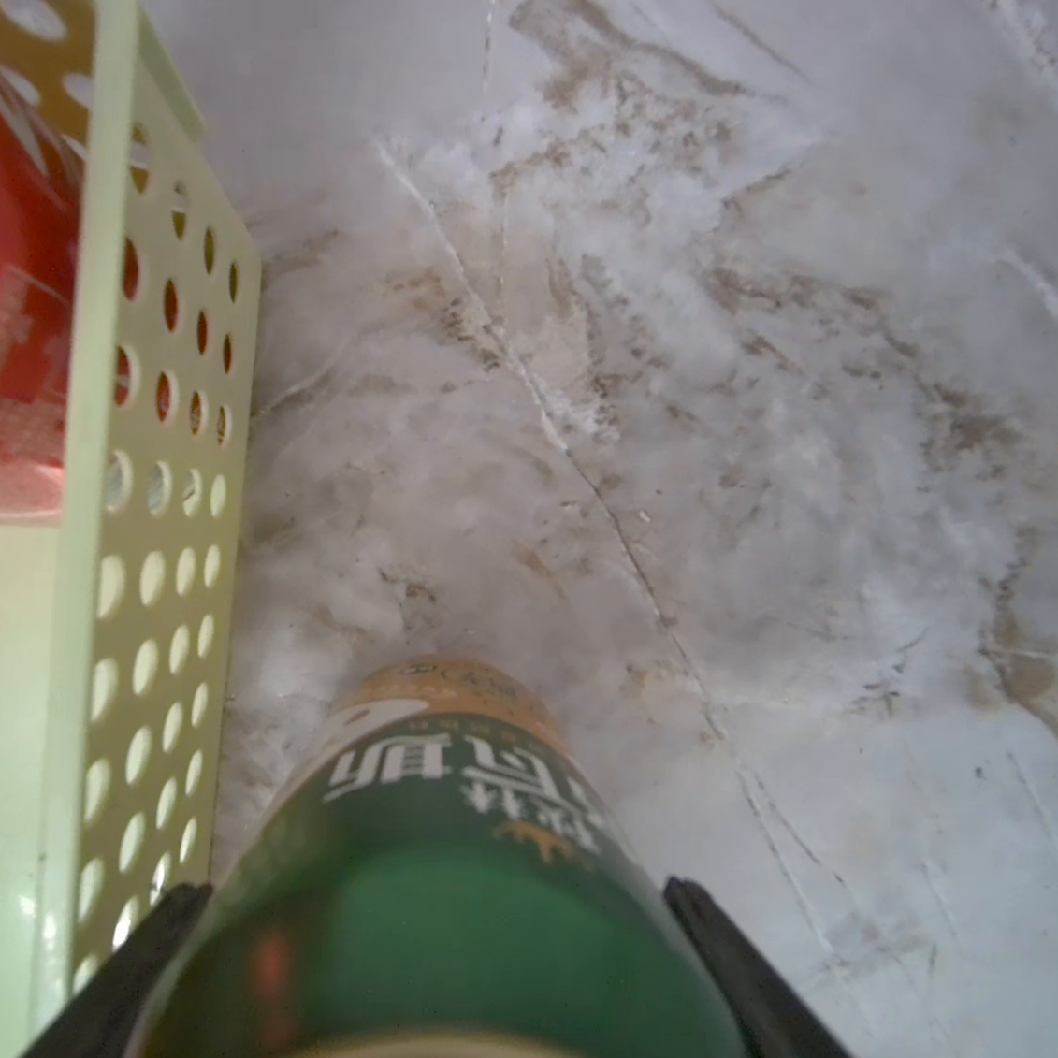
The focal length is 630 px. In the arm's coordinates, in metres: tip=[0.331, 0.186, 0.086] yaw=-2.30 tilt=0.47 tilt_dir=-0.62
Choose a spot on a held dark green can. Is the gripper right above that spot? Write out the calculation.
Held dark green can: pixel (429, 931)
Going straight down, the gripper lands at: (457, 767)
Offset right in the image ≈ 0.000 m
Offset up in the image ≈ 0.019 m (measured parallel to the ground, though from here the point appears below the landing spot)
Image right, in the arm's axes = (cos(yaw), sin(yaw)) = (cos(-2.30), sin(-2.30)) = (-0.666, -0.746)
Image up, in the arm's axes = (-sin(yaw), cos(yaw)) = (0.746, -0.666)
Move = offset right · image right + offset up · image up = 0.000 · (-0.666, -0.746) + 0.019 · (0.746, -0.666) = (0.014, -0.013) m
Target = tip + move = (0.331, 0.186) + (0.014, -0.013) = (0.345, 0.173) m
Length of the move = √(0.014² + (-0.013)²) = 0.019 m
Lined up (within 0.02 m)? 0.019 < 0.02, so yes
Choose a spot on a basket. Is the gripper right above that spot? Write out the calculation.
Basket: pixel (156, 603)
Going straight down, the gripper lands at: (457, 767)
Offset right in the image ≈ -0.049 m
Offset up in the image ≈ 0.043 m
Image right, in the arm's axes = (cos(yaw), sin(yaw)) = (cos(-2.30), sin(-2.30)) = (-0.666, -0.746)
Image up, in the arm's axes = (-sin(yaw), cos(yaw)) = (0.746, -0.666)
Move = offset right · image right + offset up · image up = -0.049 · (-0.666, -0.746) + 0.043 · (0.746, -0.666) = (0.065, 0.008) m
Target = tip + move = (0.331, 0.186) + (0.065, 0.008) = (0.396, 0.194) m
Length of the move = √(0.065² + 0.008²) = 0.065 m
Lined up (within 0.02 m)? 0.065 ≥ 0.02, so no
